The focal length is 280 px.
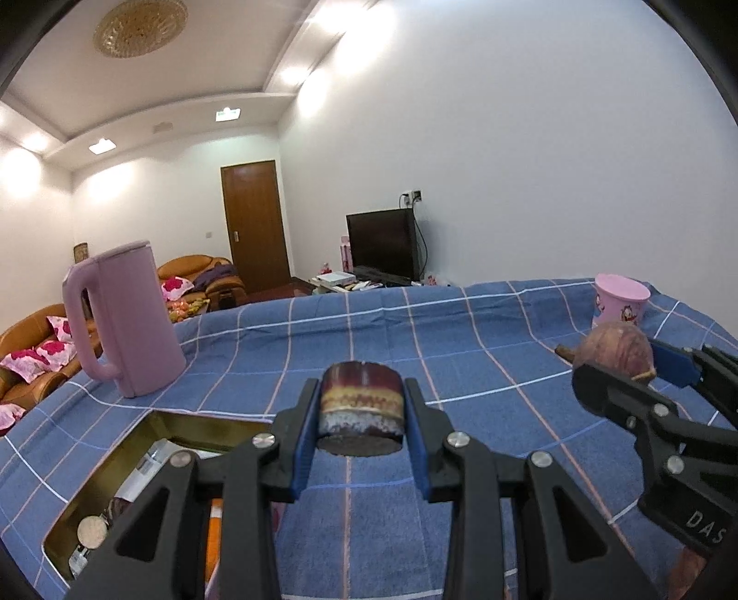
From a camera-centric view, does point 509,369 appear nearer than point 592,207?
Yes

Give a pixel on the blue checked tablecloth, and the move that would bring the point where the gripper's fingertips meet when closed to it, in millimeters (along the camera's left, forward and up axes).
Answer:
(461, 351), offset (-134, 225, -13)

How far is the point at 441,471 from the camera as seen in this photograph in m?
0.070

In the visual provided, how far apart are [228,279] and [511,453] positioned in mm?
3443

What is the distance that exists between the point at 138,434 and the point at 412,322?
36.7 centimetres

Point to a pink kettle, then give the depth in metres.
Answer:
(122, 319), 0.287 metres

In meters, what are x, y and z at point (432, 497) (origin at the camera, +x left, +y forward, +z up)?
(-0.020, 0.066, -0.051)

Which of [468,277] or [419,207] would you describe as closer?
[468,277]

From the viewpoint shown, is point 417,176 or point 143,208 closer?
point 417,176

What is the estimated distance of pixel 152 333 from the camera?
0.329 m

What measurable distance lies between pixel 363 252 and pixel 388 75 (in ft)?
4.528

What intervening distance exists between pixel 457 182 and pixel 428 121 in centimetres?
43.8

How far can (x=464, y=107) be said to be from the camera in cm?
107.9

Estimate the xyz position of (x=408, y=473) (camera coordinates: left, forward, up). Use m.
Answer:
(-0.036, 0.188, -0.120)

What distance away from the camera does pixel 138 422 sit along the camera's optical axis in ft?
0.614

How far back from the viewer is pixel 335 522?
152 millimetres

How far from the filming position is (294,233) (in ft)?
13.382

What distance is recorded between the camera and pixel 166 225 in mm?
3271

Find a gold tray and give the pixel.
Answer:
(83, 508)

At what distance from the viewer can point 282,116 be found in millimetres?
3412
